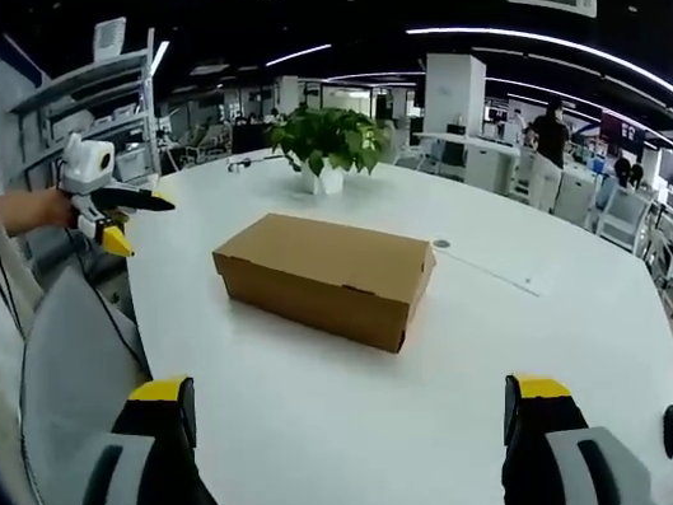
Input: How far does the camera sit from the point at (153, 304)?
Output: 408 mm or so.
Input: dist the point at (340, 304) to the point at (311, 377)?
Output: That's roughly 97 mm.
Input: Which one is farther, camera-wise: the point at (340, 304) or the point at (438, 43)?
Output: It would be the point at (438, 43).
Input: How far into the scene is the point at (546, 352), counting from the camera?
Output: Close to 288 mm.
